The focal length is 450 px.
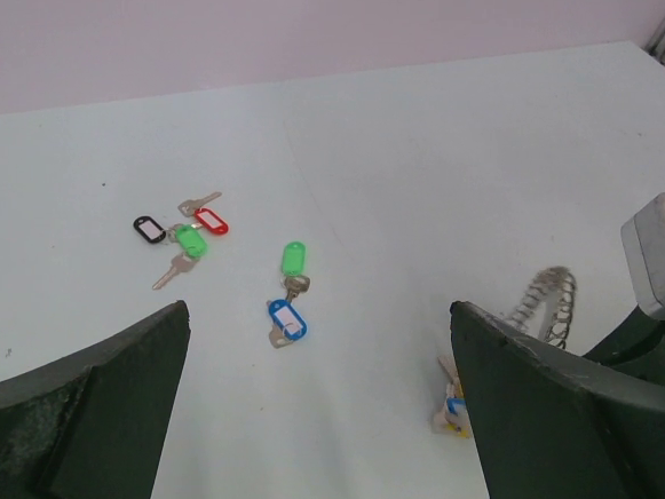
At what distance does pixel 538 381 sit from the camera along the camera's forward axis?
0.295 feet

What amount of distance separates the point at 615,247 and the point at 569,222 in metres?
0.057

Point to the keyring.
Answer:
(552, 303)

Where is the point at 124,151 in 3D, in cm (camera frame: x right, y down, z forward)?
(-27.0, -12.7, 57.3)

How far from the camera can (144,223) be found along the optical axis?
499 millimetres

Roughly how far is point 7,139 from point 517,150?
2.236 feet

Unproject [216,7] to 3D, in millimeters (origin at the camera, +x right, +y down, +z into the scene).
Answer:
(-150, -313, 579)

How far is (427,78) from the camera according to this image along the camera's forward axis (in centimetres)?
71.2

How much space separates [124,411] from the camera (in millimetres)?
99

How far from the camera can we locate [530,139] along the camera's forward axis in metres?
0.637

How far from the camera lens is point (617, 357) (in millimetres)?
241

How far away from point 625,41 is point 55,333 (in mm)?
1003

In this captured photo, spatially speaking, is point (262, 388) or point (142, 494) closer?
point (142, 494)

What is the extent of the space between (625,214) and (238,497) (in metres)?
0.542

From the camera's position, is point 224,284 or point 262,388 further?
point 224,284

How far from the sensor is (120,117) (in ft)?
2.013

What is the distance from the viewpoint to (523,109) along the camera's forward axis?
678 millimetres

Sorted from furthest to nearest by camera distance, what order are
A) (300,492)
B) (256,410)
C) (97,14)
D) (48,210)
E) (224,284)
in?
(97,14)
(48,210)
(224,284)
(256,410)
(300,492)
